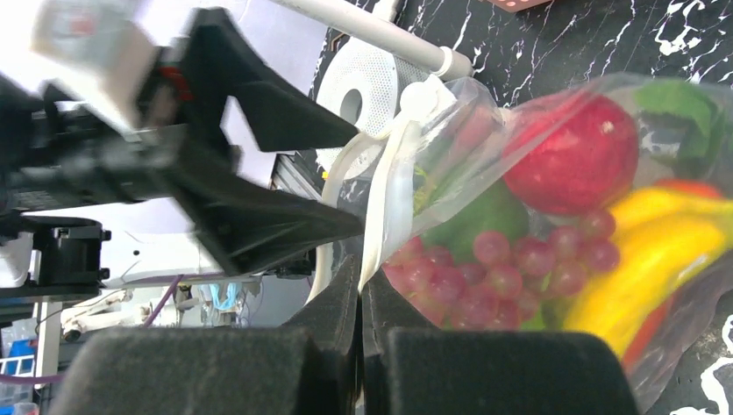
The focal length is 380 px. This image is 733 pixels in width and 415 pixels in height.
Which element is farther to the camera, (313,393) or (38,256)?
(38,256)

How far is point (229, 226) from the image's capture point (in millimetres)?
205

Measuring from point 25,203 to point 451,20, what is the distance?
0.465m

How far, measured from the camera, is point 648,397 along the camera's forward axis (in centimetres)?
28.7

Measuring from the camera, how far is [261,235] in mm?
211

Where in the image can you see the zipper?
(383, 217)

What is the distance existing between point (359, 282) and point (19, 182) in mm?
208

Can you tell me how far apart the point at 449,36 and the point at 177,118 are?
0.385 meters

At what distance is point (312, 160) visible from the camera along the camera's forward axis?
747 mm

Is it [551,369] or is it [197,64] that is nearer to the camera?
[551,369]

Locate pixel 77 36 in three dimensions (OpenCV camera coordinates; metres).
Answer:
(-0.110, -0.065, 0.144)

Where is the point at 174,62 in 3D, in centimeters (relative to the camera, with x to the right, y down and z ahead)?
(-9.5, -7.2, 18.7)

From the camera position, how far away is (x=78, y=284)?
1.387ft

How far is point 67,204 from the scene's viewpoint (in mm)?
218

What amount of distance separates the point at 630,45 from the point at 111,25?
1.214 feet

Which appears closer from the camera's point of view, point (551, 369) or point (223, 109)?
point (551, 369)

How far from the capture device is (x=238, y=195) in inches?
7.08

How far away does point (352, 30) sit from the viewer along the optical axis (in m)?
0.340
